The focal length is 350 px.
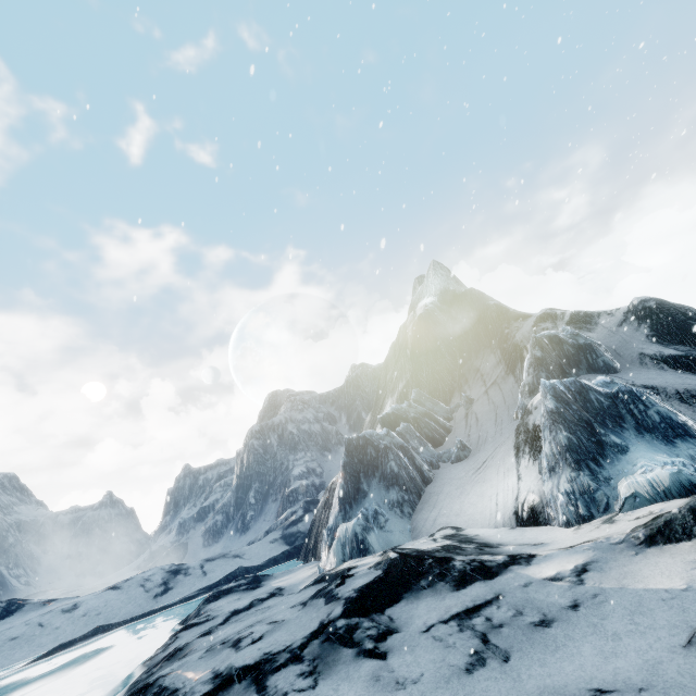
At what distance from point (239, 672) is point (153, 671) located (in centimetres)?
642

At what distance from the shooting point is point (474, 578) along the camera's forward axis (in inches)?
366

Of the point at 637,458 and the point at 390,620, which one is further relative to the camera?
the point at 637,458

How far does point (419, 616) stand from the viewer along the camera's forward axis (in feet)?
27.0

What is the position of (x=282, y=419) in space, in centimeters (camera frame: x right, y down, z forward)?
(-1433, 1552, 7581)

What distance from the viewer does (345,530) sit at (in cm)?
1997

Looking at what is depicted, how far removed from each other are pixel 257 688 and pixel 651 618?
769 centimetres

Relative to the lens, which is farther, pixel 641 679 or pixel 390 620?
pixel 390 620

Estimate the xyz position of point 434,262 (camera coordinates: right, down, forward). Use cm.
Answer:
(1464, -1446, 5894)

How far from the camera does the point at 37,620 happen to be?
2830cm

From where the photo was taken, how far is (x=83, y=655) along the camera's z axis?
65.8 feet

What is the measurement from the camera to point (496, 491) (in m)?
18.2

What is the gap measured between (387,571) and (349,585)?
49.3 inches

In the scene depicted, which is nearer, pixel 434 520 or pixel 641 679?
pixel 641 679

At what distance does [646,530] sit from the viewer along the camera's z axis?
8.66m

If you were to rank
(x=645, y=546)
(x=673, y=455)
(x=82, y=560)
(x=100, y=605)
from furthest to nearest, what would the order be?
(x=82, y=560) > (x=100, y=605) > (x=673, y=455) > (x=645, y=546)

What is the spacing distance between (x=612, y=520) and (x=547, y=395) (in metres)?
8.20

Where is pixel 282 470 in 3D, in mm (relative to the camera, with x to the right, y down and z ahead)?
(-12147, 22588, 64250)

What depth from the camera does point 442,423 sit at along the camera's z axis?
31.9m

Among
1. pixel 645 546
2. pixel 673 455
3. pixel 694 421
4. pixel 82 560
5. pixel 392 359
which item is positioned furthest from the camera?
pixel 82 560

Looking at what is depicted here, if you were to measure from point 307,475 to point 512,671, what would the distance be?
54.8 metres

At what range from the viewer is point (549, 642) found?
625cm

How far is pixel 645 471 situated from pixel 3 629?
44.8m
